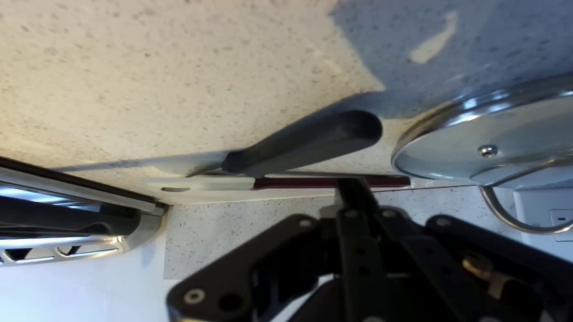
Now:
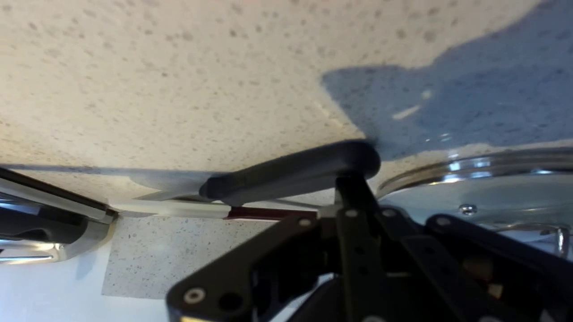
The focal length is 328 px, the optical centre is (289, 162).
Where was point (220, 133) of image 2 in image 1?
[220, 108]
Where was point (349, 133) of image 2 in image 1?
[341, 86]
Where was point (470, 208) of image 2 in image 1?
[490, 149]
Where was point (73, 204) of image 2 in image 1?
[124, 199]
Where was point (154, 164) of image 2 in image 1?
[177, 150]
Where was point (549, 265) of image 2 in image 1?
on the gripper
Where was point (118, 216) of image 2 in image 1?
[168, 208]
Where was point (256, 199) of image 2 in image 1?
[272, 171]
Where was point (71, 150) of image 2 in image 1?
[103, 145]
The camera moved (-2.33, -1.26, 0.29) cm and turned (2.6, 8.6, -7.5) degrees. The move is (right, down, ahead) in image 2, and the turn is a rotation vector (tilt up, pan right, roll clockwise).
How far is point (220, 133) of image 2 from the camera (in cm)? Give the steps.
Same point in image 1: (220, 108)
Lens distortion: small
Corrected for the turn = (220, 108) rotated by (-2.6, -8.6, 7.5) degrees = (174, 109)
Disparity in x = 174 - 220 = -46 px
Pixels from centre = 174 - 289 = -115 px
Depth = (focal length · move right - pixels from centre · move ahead) / disparity = (328 · (-2.33) - (-115) · 0.29) / (-46) = (-764.24 - (-33.35)) / (-46) = -730.89 / (-46) = 15.9 cm
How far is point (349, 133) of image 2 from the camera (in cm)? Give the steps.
Same point in image 1: (341, 86)
Lens distortion: small
Corrected for the turn = (341, 86) rotated by (-2.6, -8.6, 7.5) degrees = (299, 107)
Disparity in x = 299 - 349 = -50 px
Pixels from centre = 299 - 289 = 10 px
Depth = (focal length · move right - pixels from centre · move ahead) / disparity = (328 · (-2.33) - 10 · 0.29) / (-50) = (-764.24 - 2.9) / (-50) = -767.14 / (-50) = 15.3 cm
